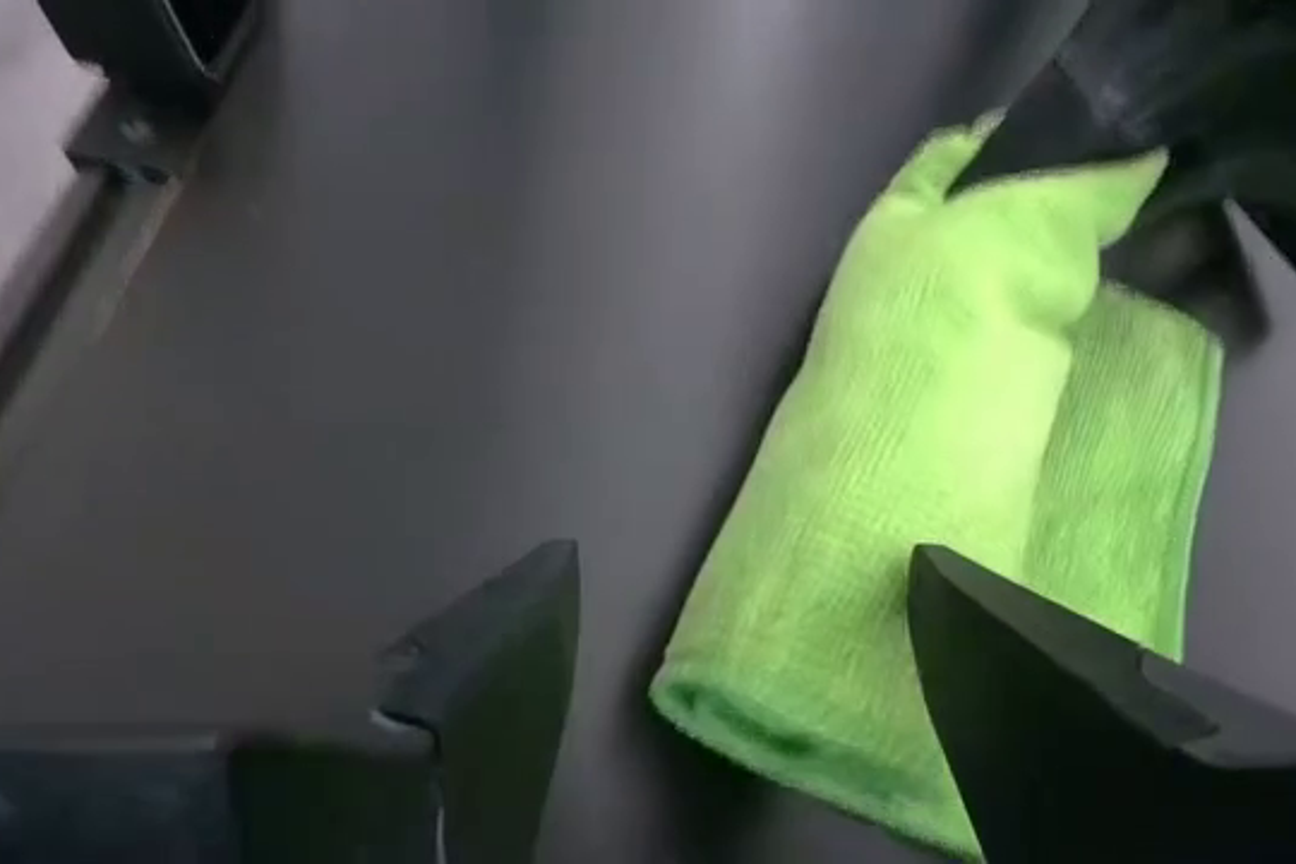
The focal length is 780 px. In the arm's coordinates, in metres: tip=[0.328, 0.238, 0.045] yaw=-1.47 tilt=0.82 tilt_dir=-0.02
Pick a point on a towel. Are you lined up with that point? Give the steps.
Towel: at (992, 423)
Going straight down, the gripper lands at: (727, 597)
Offset right in the image: about 0.047 m
Offset up in the image: about 0.031 m
Image right, in the arm's axes = (cos(yaw), sin(yaw)) = (cos(-1.47), sin(-1.47)) = (0.101, -0.995)
Image up, in the arm's axes = (-sin(yaw), cos(yaw)) = (0.995, 0.101)
Move = offset right * image right + offset up * image up = 0.047 * (0.101, -0.995) + 0.031 * (0.995, 0.101) = (0.036, -0.044) m
Target = tip + move = (0.328, 0.238) + (0.036, -0.044) = (0.364, 0.194) m
Length of the move = sqrt(0.036^2 + (-0.044)^2) = 0.057 m
Lined up (within 0.02 m)? 0.057 >= 0.02, so no
